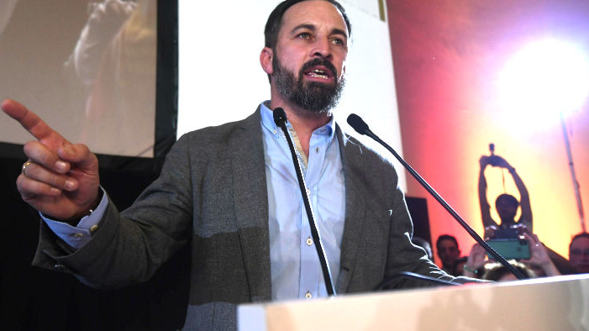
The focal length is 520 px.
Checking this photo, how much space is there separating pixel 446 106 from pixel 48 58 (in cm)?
229

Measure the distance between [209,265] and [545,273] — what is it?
141 cm

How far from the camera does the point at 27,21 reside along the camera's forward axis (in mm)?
1551

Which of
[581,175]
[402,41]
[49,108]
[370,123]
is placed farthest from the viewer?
[581,175]

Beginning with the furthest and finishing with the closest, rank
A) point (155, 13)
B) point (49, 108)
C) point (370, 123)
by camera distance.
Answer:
point (370, 123)
point (155, 13)
point (49, 108)

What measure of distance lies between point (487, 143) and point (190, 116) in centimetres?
220

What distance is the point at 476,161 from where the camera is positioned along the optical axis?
3.27 meters

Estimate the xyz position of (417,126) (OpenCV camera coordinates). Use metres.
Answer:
(0.67, -0.21, 2.92)

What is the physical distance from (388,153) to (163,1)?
1144mm

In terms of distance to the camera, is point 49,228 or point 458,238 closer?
point 49,228

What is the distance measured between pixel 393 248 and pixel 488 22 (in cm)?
252

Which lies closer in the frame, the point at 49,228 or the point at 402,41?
the point at 49,228

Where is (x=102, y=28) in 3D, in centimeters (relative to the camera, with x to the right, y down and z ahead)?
(-65, -46, 173)

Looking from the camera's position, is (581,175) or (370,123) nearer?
(370,123)

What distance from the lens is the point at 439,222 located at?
2.97 metres

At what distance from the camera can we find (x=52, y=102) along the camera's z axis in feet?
5.17

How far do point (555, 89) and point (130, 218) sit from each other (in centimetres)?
326

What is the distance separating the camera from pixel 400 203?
1658 millimetres

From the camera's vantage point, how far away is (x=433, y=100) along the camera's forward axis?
10.1ft

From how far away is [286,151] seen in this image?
152 centimetres

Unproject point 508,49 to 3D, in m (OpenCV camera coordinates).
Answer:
(1.42, -0.77, 3.58)

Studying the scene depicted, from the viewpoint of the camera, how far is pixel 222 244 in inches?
51.5

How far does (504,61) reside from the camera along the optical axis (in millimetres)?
3554
